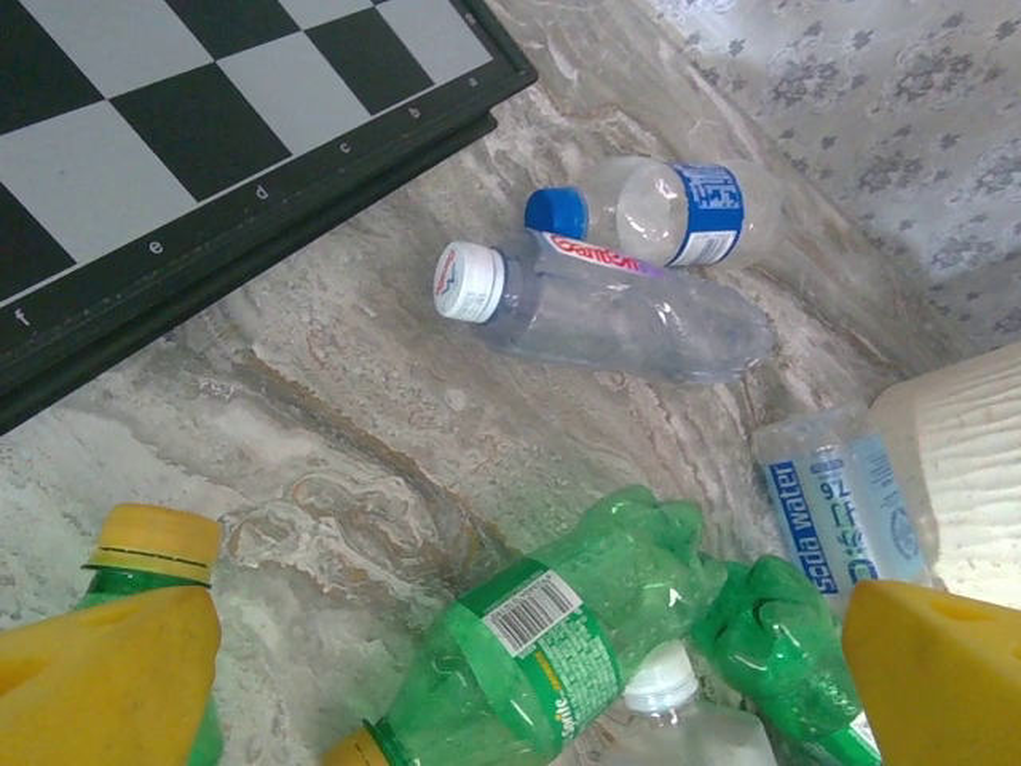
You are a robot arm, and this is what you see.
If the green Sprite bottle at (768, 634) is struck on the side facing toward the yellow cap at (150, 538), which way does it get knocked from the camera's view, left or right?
right

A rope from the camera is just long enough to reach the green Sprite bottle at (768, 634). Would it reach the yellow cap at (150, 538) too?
yes

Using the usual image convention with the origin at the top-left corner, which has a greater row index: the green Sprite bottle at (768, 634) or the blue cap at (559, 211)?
the green Sprite bottle

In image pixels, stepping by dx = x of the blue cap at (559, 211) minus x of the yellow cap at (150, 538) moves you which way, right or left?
right

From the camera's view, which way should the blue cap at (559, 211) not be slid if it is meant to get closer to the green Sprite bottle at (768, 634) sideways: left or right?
left

